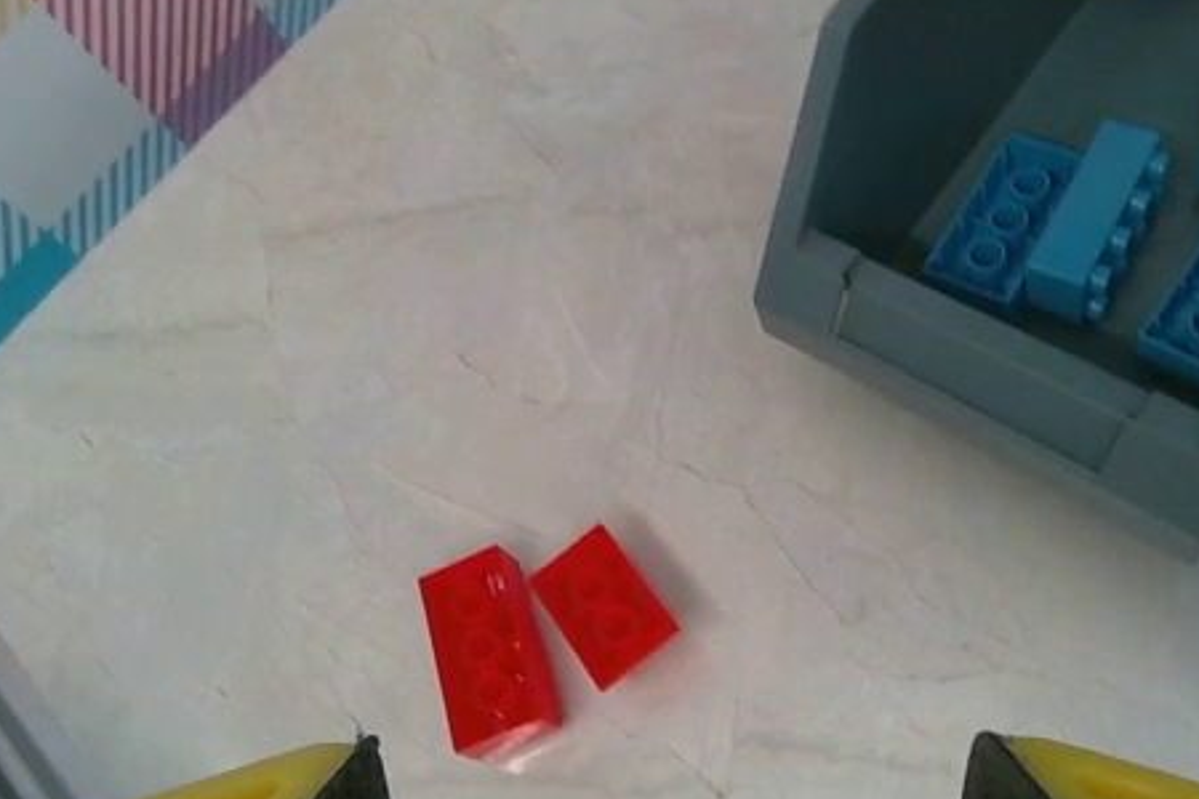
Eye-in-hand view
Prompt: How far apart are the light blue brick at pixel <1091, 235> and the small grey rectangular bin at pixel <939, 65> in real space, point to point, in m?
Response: 0.074 meters.

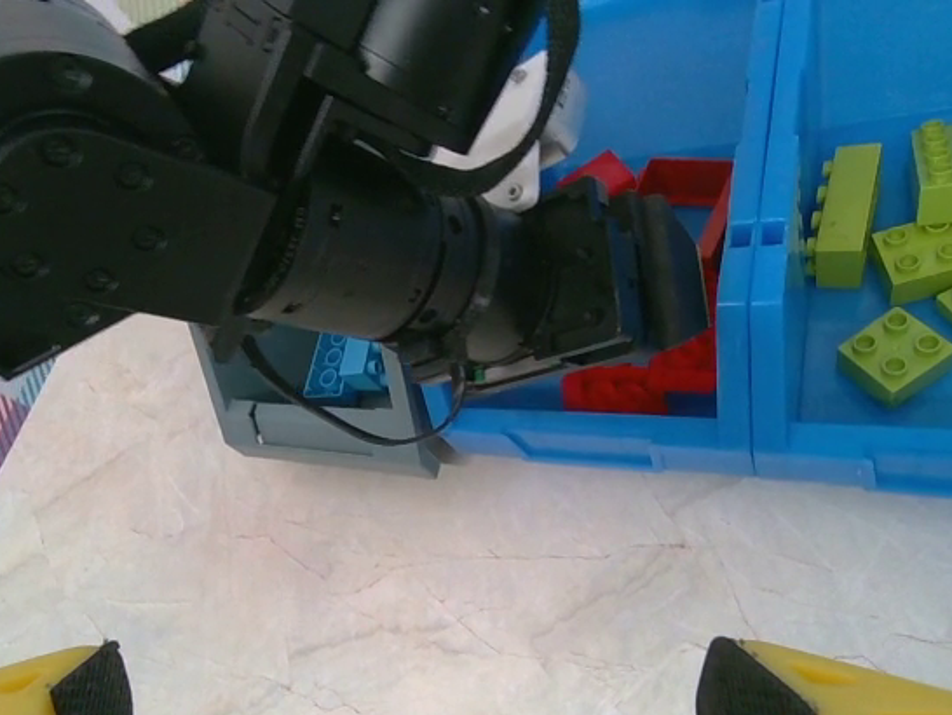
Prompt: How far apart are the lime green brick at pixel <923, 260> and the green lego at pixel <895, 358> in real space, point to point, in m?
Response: 0.052 meters.

